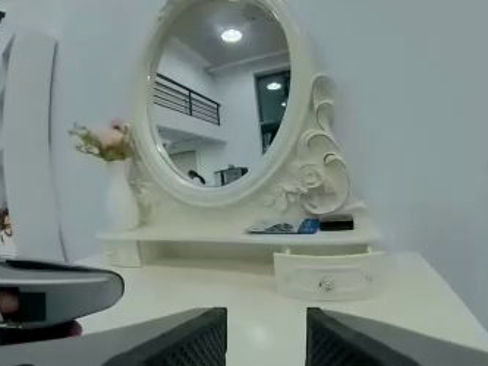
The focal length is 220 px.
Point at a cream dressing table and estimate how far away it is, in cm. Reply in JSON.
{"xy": [418, 292], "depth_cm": 30.1}
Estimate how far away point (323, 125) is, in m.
0.456
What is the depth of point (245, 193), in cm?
51.9
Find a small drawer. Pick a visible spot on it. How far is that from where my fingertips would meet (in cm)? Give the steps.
Where the fingertips would meet: at (251, 303), depth ~ 10.7 cm
Small drawer: at (326, 277), depth ~ 31.5 cm
Ahead = object depth - fingertip depth = 31.5 - 10.7 = 20.8 cm
Right of the fingertips ~ 9.7 cm
Down from the fingertips ~ 6.4 cm
Straight-line distance = sqrt(ahead**2 + right**2 + down**2) = sqrt(20.8**2 + 9.7**2 + 6.4**2) = 23.8 cm
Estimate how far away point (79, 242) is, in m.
0.846
